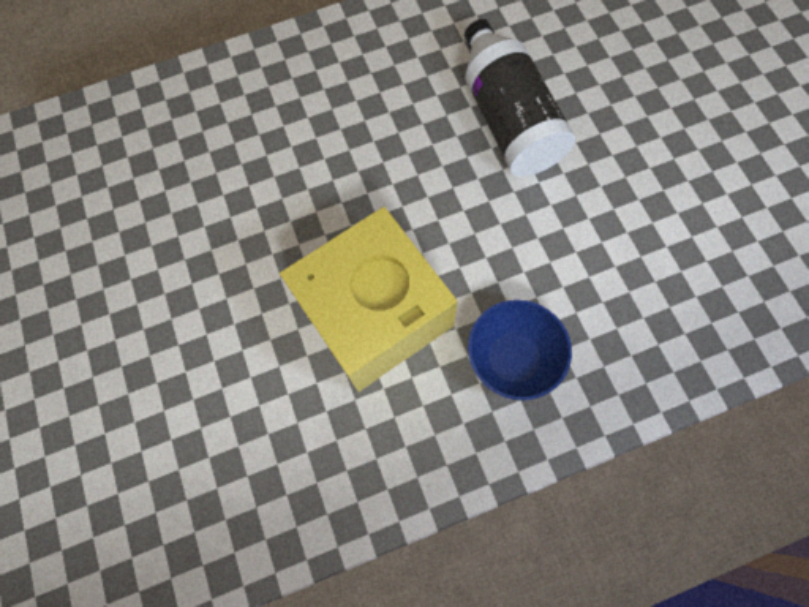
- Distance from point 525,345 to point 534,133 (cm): 20
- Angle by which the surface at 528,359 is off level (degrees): 0
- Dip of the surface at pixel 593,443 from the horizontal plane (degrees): 0
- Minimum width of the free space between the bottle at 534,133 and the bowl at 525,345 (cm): 14
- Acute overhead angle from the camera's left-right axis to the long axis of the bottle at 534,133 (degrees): 69
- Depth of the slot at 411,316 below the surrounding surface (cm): 1
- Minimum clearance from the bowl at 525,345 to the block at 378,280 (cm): 2
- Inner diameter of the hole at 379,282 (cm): 5
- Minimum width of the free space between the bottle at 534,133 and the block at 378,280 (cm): 14
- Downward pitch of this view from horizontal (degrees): 72
